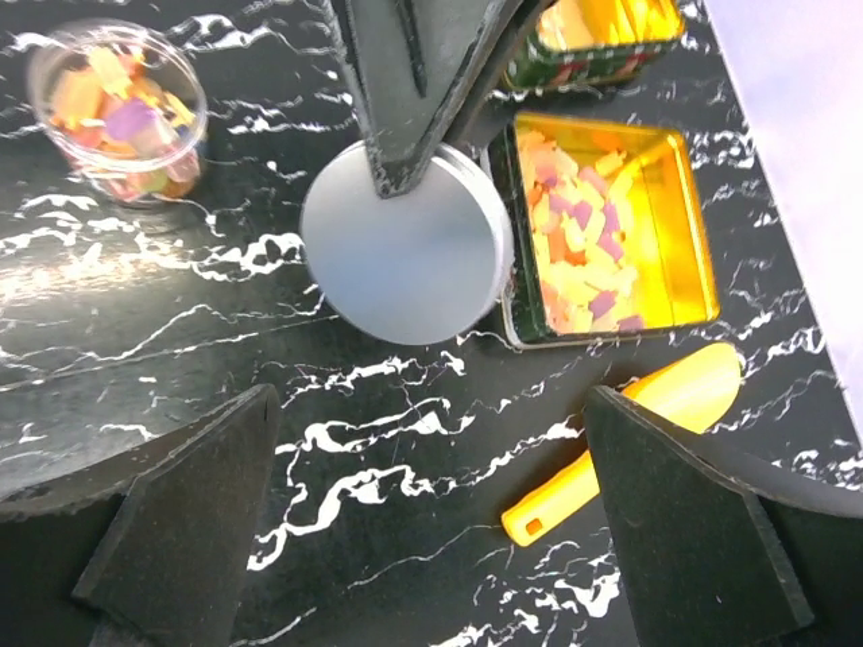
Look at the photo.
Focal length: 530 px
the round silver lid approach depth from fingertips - 0.076 m
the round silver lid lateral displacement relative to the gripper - Left: 0.008 m
